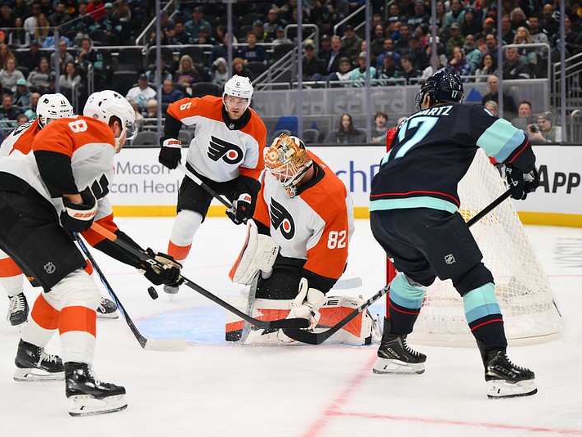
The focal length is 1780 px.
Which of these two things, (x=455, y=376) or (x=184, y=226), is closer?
(x=455, y=376)

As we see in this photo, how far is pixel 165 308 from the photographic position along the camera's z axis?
8511 mm

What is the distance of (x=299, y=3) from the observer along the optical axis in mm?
16814

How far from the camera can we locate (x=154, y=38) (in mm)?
18412

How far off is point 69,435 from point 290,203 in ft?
7.76

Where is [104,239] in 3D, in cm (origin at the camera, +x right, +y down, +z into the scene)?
(-61, 7, 576)

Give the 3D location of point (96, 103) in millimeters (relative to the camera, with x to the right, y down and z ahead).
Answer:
(-614, -361, 5589)

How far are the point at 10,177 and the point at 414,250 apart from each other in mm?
1305

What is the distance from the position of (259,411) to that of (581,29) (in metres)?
11.8

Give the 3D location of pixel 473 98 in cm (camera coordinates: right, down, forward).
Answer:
(162, -106, 1579)

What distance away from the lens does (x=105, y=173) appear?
5570 mm

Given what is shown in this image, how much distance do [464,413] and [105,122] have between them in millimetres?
1442

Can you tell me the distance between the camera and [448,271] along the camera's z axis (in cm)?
524

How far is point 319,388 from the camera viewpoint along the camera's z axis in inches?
223

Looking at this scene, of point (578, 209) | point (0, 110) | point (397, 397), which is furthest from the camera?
point (0, 110)

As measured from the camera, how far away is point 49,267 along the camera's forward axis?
5.06 m

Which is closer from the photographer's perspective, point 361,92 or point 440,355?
point 440,355

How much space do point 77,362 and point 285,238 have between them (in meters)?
2.16

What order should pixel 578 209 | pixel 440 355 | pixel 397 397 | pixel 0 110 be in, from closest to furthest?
pixel 397 397 < pixel 440 355 < pixel 578 209 < pixel 0 110

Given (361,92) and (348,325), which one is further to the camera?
(361,92)

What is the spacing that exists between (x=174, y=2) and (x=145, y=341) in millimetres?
13025

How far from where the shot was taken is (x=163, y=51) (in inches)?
706

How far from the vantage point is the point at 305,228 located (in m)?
6.89
